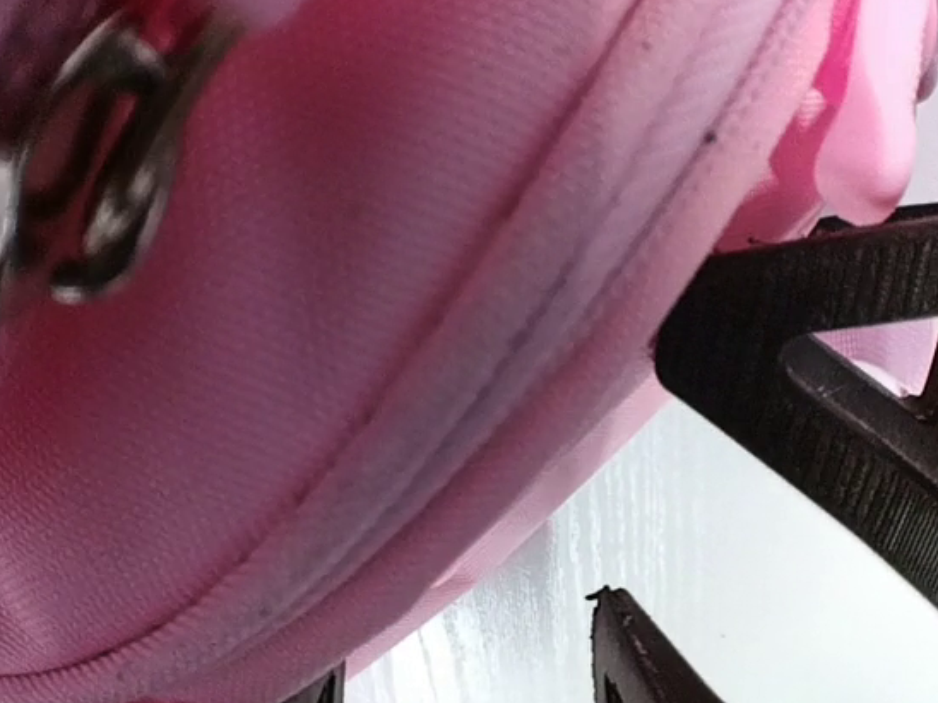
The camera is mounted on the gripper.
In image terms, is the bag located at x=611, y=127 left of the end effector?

No.

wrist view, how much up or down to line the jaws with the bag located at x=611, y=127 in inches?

3.2 in up.

